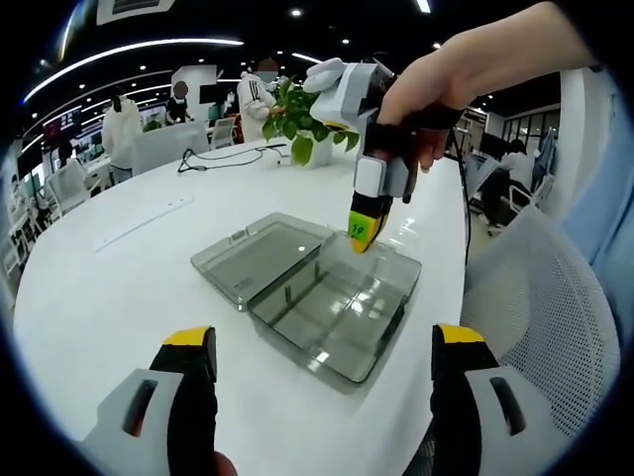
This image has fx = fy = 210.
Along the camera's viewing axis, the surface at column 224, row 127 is 230.2 centimeters out.
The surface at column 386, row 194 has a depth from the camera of 17.2 centimeters.
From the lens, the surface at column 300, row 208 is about 41.4 centimeters away.
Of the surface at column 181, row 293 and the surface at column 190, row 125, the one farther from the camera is the surface at column 190, row 125.
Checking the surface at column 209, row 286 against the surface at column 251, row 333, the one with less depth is the surface at column 251, row 333.
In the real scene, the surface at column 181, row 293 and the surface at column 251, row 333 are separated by 11.1 centimeters, point to point.
